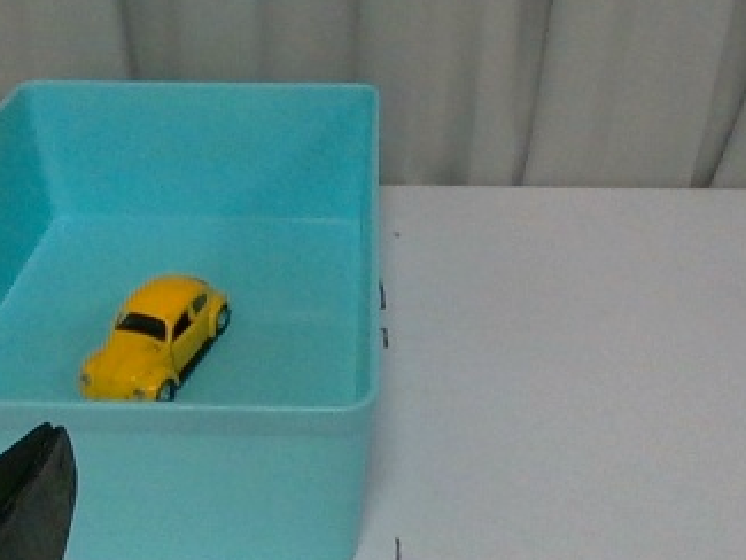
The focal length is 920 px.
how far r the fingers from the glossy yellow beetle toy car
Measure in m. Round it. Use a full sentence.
Measured from the fingertips, the glossy yellow beetle toy car is 0.37 m away.
